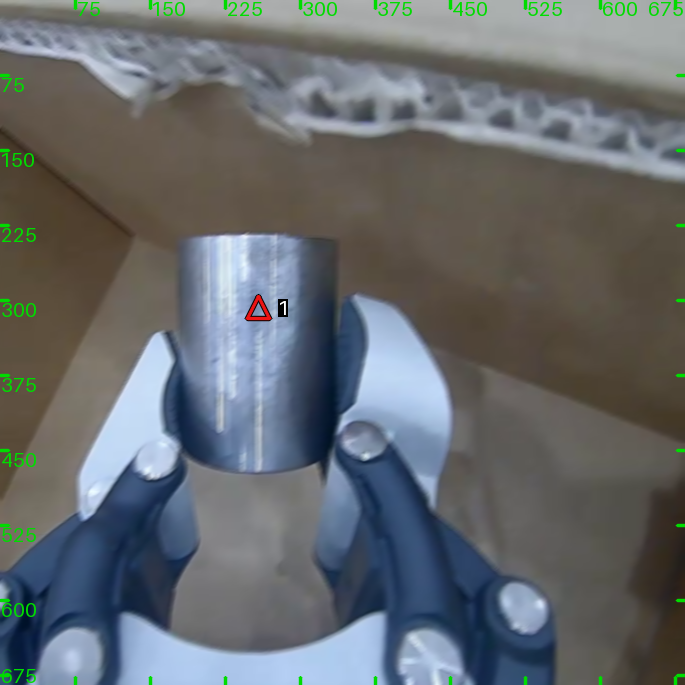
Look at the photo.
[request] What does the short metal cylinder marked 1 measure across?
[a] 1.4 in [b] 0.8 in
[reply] a
